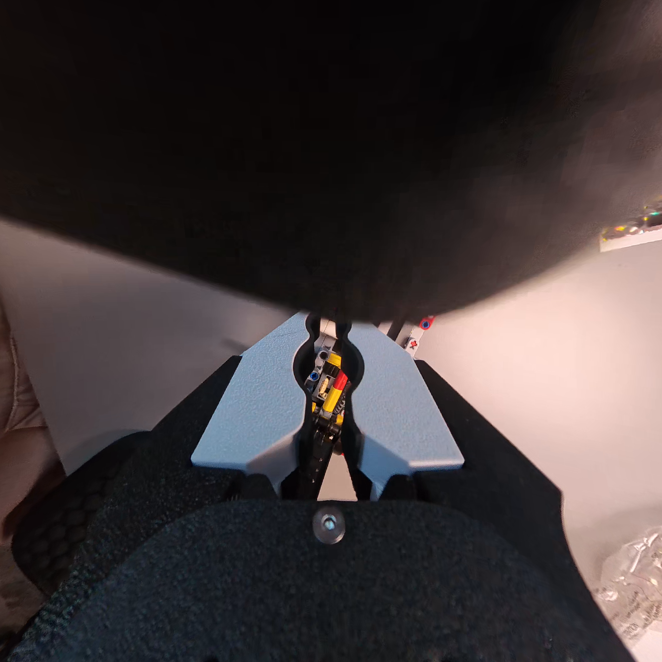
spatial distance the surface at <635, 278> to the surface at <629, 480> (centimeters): 16.7
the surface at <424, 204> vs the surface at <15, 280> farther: surface at <15, 280>
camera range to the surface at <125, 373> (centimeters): 22.5
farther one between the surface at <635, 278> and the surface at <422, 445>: surface at <635, 278>
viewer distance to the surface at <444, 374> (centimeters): 22.0
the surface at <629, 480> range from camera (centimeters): 23.0
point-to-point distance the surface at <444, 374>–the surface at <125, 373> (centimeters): 25.6
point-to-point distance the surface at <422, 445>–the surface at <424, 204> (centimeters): 7.2
